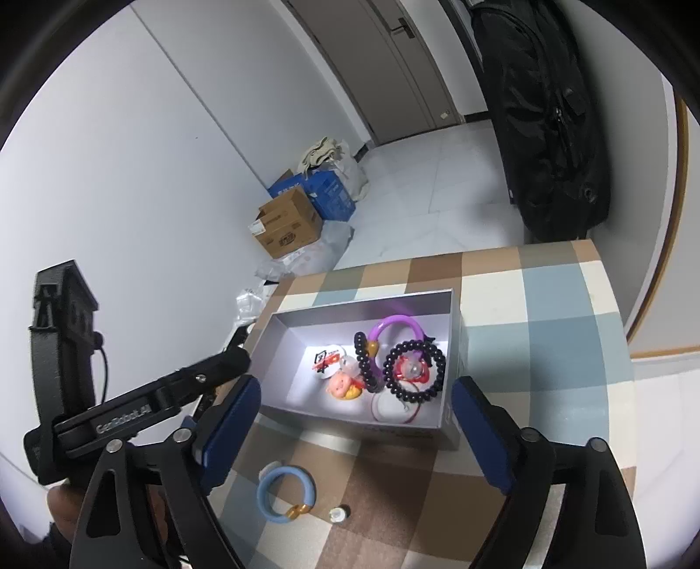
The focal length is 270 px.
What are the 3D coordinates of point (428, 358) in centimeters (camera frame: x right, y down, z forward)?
(5.8, 4.4, 21.4)

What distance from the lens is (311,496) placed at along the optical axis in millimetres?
174

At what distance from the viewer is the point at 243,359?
0.516 ft

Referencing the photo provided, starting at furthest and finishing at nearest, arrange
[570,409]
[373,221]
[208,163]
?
[373,221] > [208,163] > [570,409]

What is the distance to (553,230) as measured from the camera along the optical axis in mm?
344

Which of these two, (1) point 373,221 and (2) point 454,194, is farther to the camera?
(1) point 373,221

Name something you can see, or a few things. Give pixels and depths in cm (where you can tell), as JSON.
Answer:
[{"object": "blue ring bracelet", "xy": [263, 492]}, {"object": "small bee charm", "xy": [339, 512], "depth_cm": 15.3}, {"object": "purple bracelet", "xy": [393, 319]}, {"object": "open grey box", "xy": [393, 430], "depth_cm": 14.0}]

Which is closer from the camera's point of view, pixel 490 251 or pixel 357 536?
pixel 357 536

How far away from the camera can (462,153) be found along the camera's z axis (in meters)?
1.40

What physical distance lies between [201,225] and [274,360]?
3.251 feet

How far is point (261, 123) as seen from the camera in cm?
122.3

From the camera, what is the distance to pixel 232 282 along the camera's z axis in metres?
1.10

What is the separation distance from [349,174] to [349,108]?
3.716 feet

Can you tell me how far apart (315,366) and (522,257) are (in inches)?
9.41

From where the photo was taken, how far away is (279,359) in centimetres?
26.6

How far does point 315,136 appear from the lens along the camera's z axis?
1.64 m

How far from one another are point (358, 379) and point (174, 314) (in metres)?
0.96

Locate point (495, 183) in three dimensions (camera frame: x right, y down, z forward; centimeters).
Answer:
(64.4, -56.5, 105.3)
